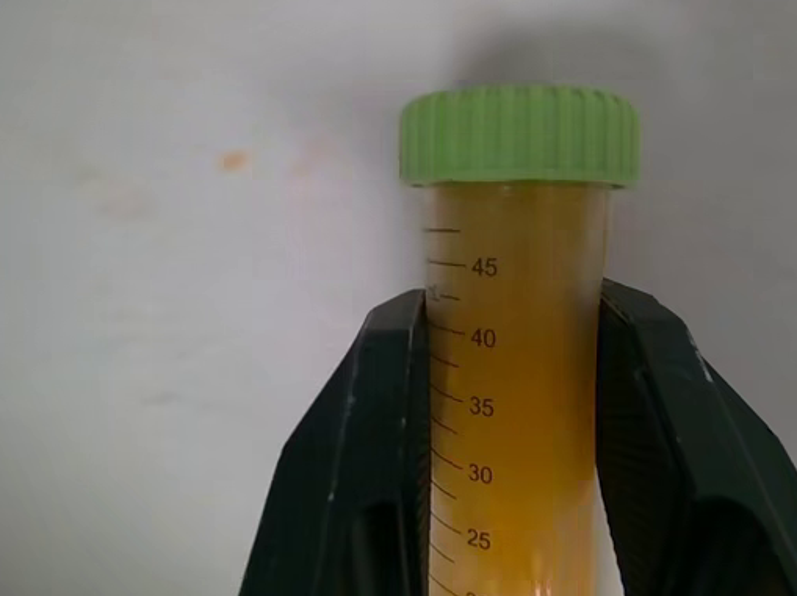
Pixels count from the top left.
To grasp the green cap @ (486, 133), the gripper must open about 0.012 metres.
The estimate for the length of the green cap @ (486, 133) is 0.033 metres.
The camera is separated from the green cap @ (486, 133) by 0.077 metres.
